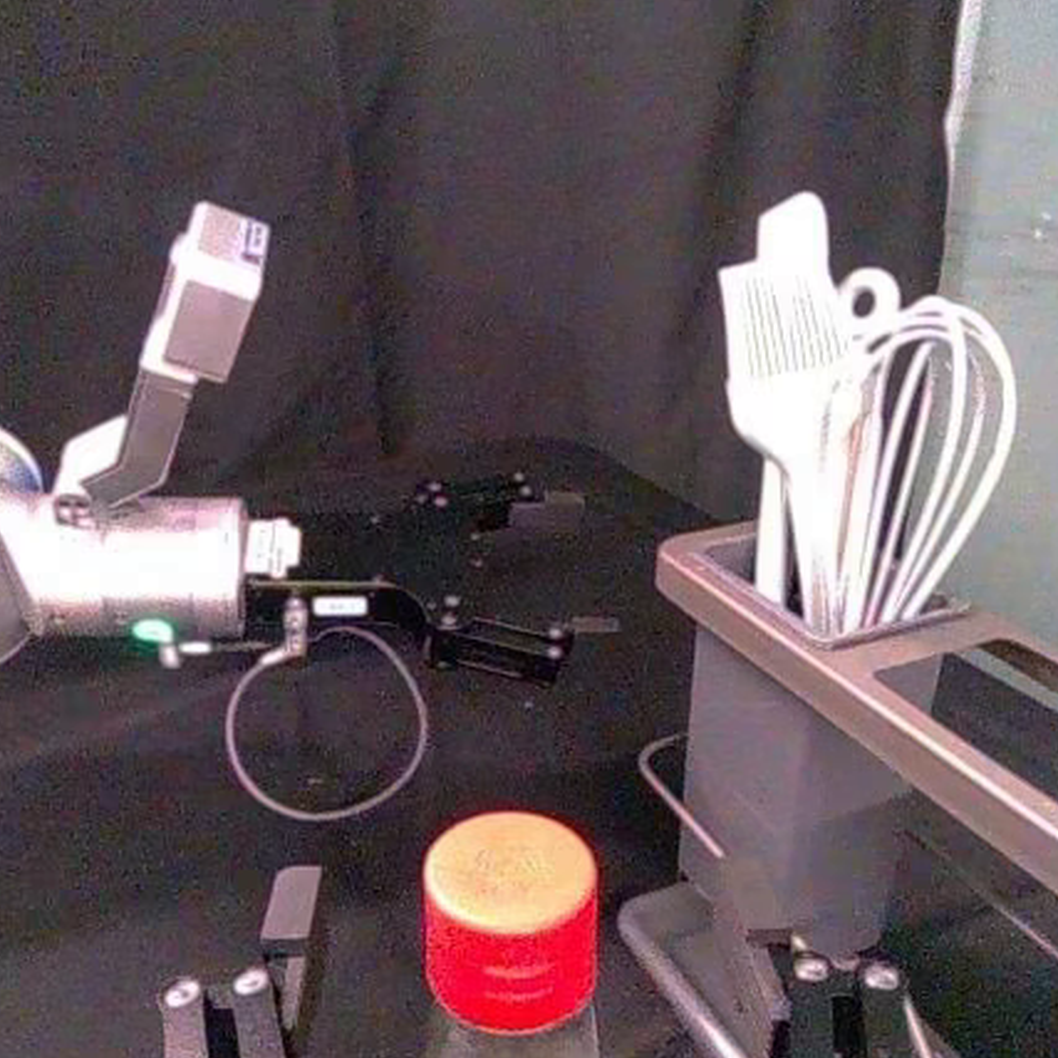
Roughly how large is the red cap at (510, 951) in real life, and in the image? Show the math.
True span ≈ 3.4 cm
Endpoints: (510, 813), (510, 1031)
Span in the image = 1031 - 813 = 218 px
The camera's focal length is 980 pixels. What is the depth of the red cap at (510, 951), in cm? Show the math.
Depth = focal length × true span / span in the image = 980 × 3.4 / 218 = 15.3 cm
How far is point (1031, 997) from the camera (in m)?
0.337
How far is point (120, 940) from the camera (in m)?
0.372
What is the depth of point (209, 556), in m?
0.377
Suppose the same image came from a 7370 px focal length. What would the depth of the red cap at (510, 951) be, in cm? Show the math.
Depth = focal length × true span / span in the image = 7370 × 3.4 / 218 = 114.9 cm
